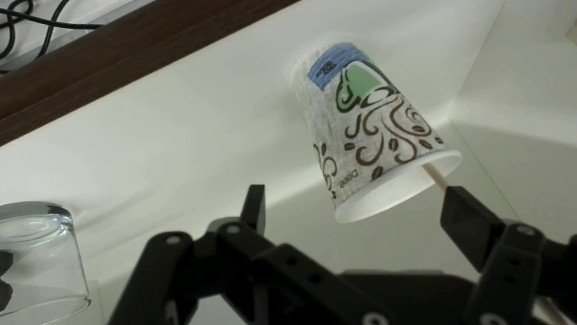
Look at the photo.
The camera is 0.160 meters above the shelf.
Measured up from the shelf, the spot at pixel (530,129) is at 0.086 meters.
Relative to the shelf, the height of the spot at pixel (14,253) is 0.017 meters.
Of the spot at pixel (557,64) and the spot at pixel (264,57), the spot at pixel (264,57) is lower.
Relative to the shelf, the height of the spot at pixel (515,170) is 0.107 meters.
